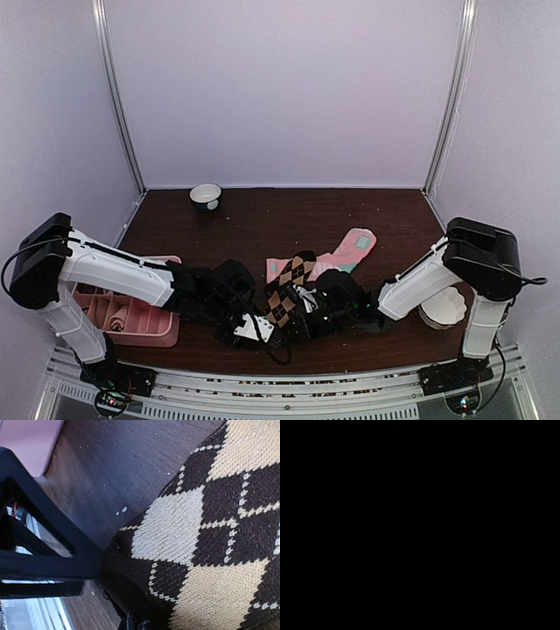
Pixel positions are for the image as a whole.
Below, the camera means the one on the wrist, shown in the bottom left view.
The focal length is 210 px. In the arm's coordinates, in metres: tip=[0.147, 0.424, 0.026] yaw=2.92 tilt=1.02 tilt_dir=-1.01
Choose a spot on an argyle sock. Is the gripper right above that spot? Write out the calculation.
Argyle sock: at (226, 524)
Where the gripper would land: (142, 624)
Gap right in the picture ≈ 0.047 m
Gap up in the picture ≈ 0.045 m
Picture right, in the arm's axes = (cos(yaw), sin(yaw)) = (cos(2.92), sin(2.92)) = (-0.976, 0.220)
Picture up, in the arm's axes = (-sin(yaw), cos(yaw)) = (-0.220, -0.976)
Move = gap right × picture right + gap up × picture up = 0.047 × (-0.976, 0.220) + 0.045 × (-0.220, -0.976) = (-0.056, -0.034) m
Target = tip + move = (0.147, 0.424) + (-0.056, -0.034) = (0.091, 0.390) m
Distance to move = √((-0.056)² + (-0.034)²) = 0.066 m
Lined up (within 0.02 m)? 0.066 ≥ 0.02, so no
